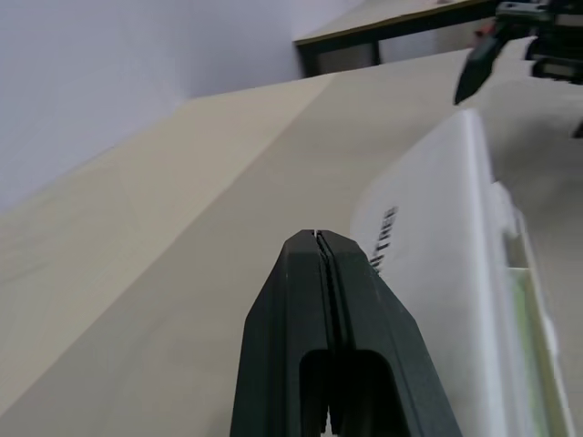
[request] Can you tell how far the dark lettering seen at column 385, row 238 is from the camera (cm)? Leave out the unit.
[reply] 15.3
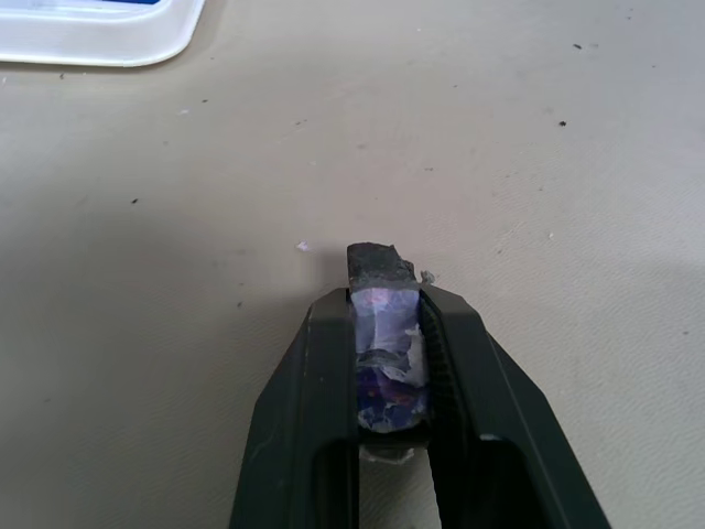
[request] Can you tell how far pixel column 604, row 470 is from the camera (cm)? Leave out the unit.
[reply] 9.3
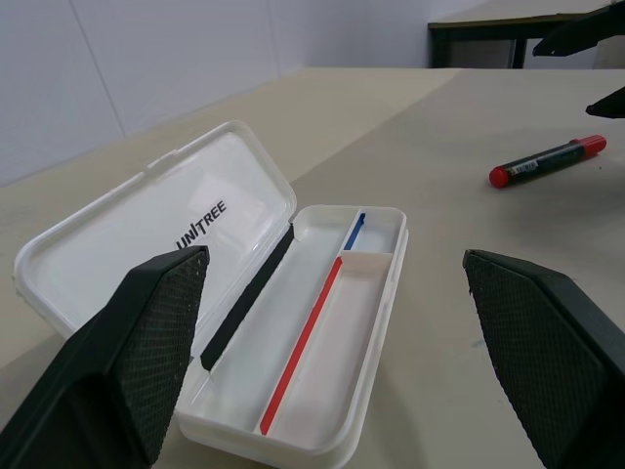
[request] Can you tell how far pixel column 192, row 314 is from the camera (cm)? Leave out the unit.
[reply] 9.1
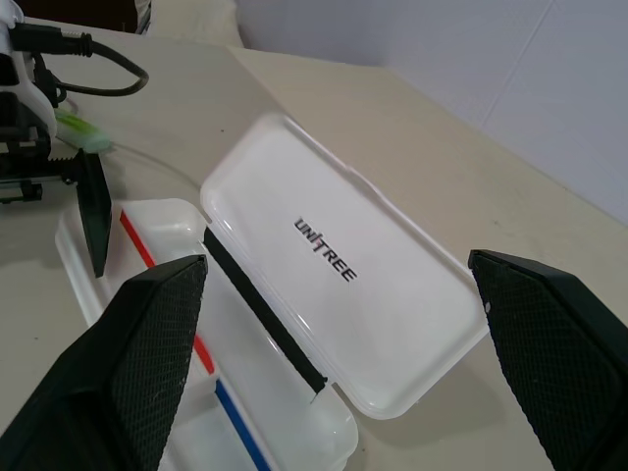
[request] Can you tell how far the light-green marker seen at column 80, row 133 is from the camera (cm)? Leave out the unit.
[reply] 31.3
